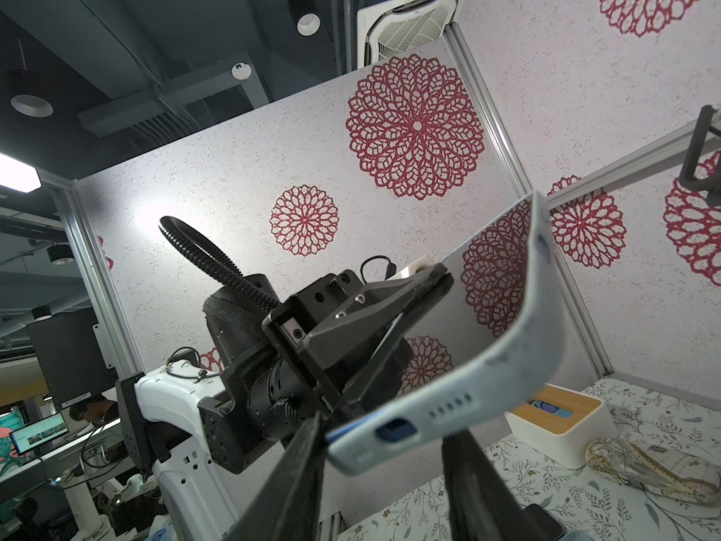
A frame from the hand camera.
Looking through the camera, the point at 339,250 is about 76.6 cm away.
Depth-wise, of the point at 232,315 and the point at 463,232, the nearer is the point at 232,315.
The direct distance between the point at 232,315 and the point at 468,202 works out to 69.0 cm.
